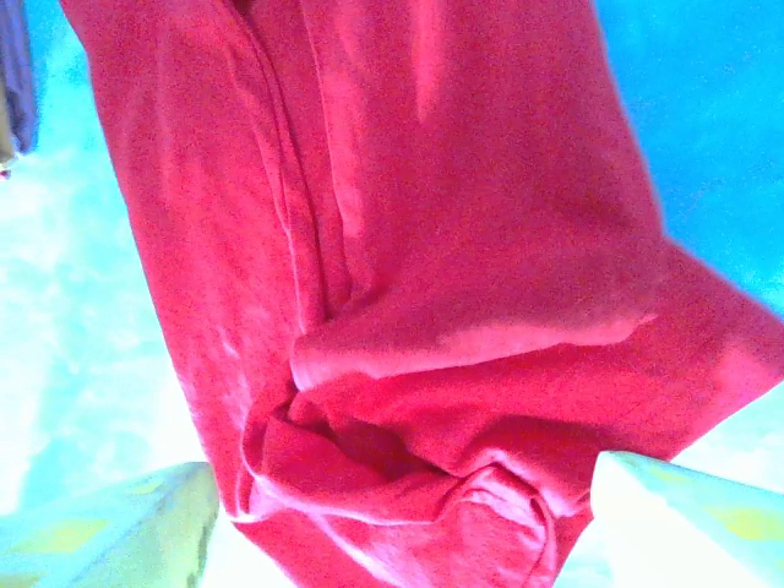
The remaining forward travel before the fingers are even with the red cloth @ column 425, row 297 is 9.3cm.
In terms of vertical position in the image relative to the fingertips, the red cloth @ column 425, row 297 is further up.
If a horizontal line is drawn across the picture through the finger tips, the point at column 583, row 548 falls below it.
